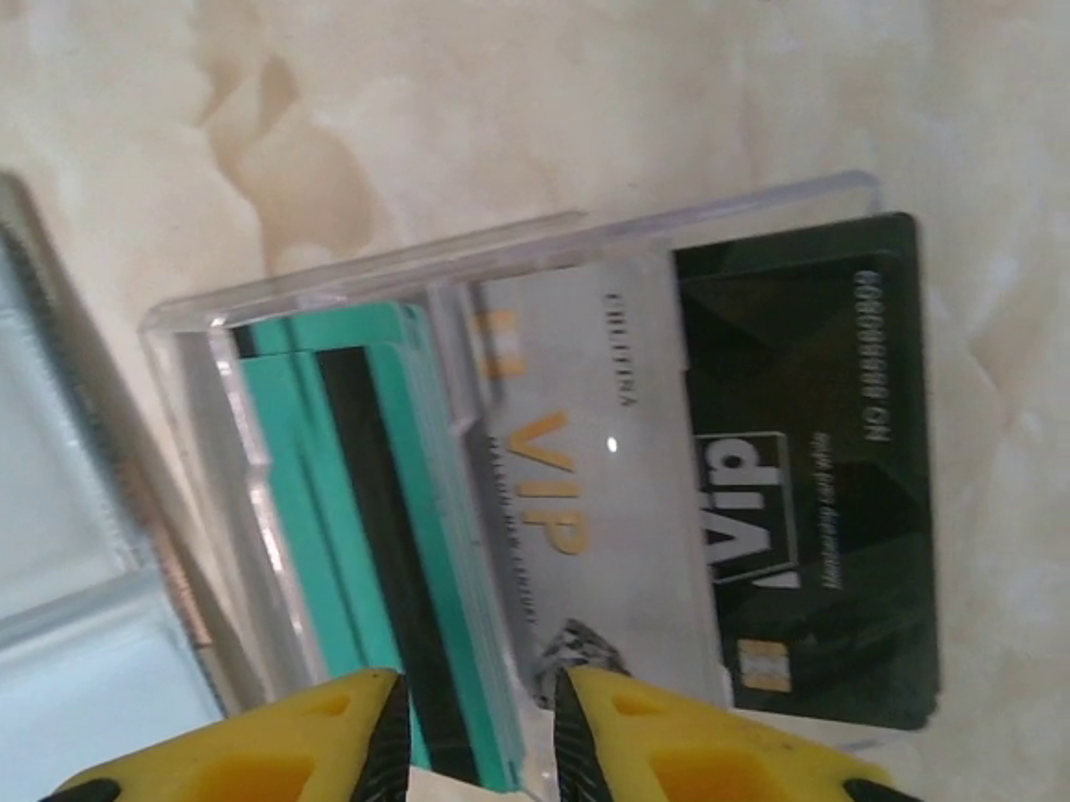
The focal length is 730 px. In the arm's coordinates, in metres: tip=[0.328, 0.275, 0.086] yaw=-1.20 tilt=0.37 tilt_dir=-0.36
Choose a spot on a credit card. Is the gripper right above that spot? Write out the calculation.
Credit card: at (805, 380)
Where the gripper would land: (436, 608)
Gap right in the image ≈ 0.058 m
Gap up in the image ≈ 0.039 m
Image right, in the arm's axes = (cos(yaw), sin(yaw)) = (cos(-1.20), sin(-1.20)) = (0.362, -0.932)
Image up, in the arm's axes = (-sin(yaw), cos(yaw)) = (0.932, 0.362)
Move = gap right × image right + gap up × image up = 0.058 × (0.362, -0.932) + 0.039 × (0.932, 0.362) = (0.057, -0.040) m
New position = tip + move = (0.328, 0.275) + (0.057, -0.040) = (0.385, 0.235) m
Distance to move = √(0.057² + (-0.040)²) = 0.070 m
Lined up (within 0.02 m)? 0.070 ≥ 0.02, so no
